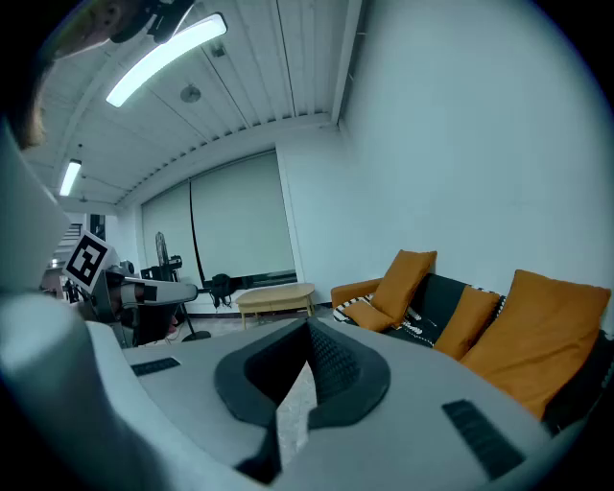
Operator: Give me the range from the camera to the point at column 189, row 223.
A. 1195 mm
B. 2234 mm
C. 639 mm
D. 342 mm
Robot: B
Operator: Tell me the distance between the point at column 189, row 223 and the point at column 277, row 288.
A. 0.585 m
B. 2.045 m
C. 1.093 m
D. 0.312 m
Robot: B
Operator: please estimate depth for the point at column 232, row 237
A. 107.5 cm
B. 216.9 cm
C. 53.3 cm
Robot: B
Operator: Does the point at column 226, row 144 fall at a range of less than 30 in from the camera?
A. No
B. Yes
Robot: A
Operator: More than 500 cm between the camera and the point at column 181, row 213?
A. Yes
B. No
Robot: B
